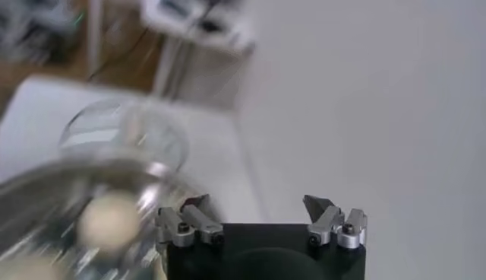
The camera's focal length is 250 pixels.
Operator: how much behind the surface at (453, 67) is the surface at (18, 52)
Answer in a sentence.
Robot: The surface at (18, 52) is farther by 1160 millimetres.
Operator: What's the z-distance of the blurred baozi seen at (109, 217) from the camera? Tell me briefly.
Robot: Somewhere near 350 millimetres.
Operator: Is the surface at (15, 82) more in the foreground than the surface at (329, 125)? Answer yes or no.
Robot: No.
